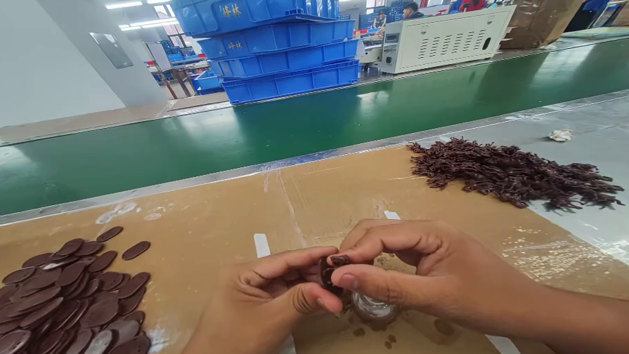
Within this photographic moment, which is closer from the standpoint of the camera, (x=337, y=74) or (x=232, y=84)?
(x=232, y=84)

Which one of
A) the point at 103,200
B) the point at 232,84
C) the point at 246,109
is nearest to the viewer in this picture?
the point at 103,200

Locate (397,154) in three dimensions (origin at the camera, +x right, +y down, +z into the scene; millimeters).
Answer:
(160, -60, 431)

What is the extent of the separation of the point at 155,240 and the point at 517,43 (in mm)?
2078

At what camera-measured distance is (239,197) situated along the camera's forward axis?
35.9cm

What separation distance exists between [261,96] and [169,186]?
67.5 centimetres

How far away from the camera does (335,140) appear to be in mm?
1390

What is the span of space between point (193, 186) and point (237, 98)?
645 mm

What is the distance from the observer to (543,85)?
121.3 cm

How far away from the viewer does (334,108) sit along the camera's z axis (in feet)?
3.775

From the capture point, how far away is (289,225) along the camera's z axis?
0.301 meters

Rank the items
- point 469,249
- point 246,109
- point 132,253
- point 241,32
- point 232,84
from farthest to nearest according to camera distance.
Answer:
point 246,109 → point 232,84 → point 241,32 → point 132,253 → point 469,249

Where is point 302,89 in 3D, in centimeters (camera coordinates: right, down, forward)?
(-5.3, -51.7, 92.2)

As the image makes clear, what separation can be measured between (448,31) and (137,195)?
4.673 feet

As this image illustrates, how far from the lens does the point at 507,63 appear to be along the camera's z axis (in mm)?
1195

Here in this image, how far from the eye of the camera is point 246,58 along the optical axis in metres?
0.715

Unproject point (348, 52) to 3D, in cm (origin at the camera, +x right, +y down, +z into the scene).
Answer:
(15.1, -73.9, 93.4)

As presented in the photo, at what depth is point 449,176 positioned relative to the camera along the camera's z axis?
1.173ft

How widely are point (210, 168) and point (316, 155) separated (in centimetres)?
117.6

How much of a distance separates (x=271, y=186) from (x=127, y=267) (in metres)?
0.238

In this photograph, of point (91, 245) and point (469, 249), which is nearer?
point (469, 249)

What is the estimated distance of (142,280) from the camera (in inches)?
9.66
